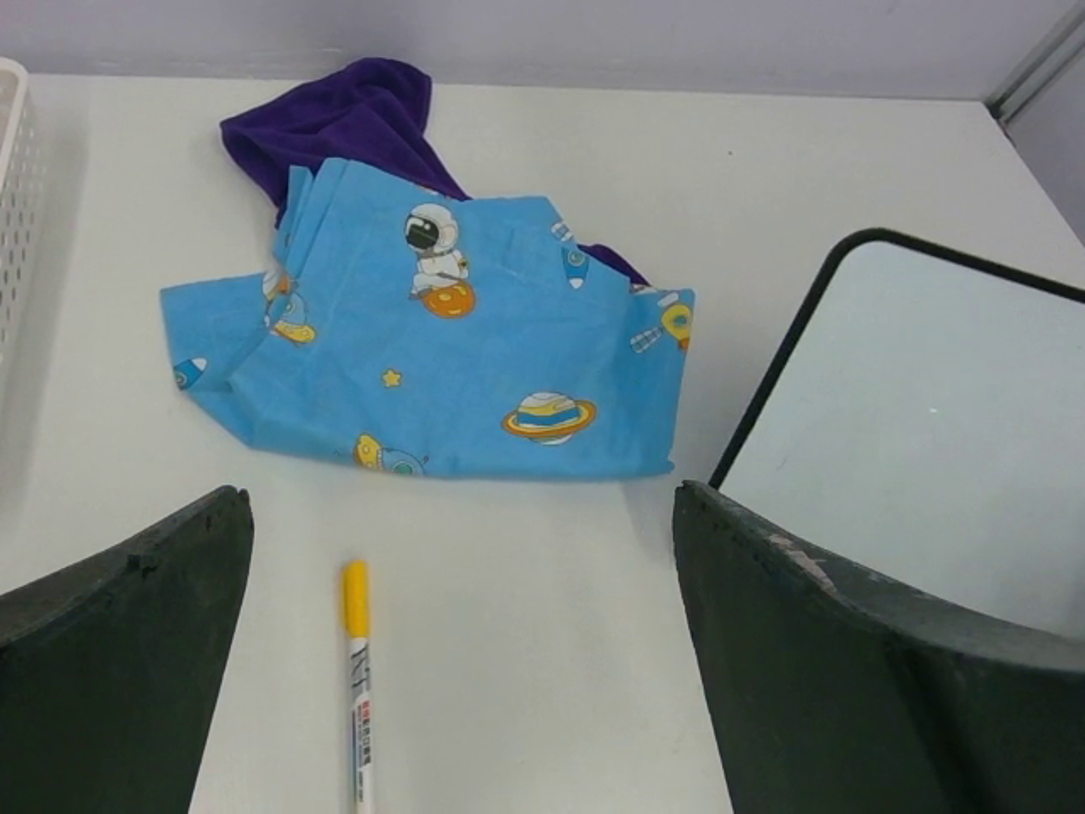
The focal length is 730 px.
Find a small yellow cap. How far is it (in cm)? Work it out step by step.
Position in the image: (355, 572)
Edge pixels: (356, 560), (356, 636)
Span in the image = 636 - 560 = 76 px
True span ≈ 4.0 cm
Distance = focal length · true span / span in the image = 730 · 4.0 / 76 = 38.4 cm
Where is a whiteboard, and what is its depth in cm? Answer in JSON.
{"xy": [994, 496], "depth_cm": 36.3}
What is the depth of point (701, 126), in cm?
65.4
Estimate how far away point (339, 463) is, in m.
0.440
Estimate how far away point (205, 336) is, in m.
0.463
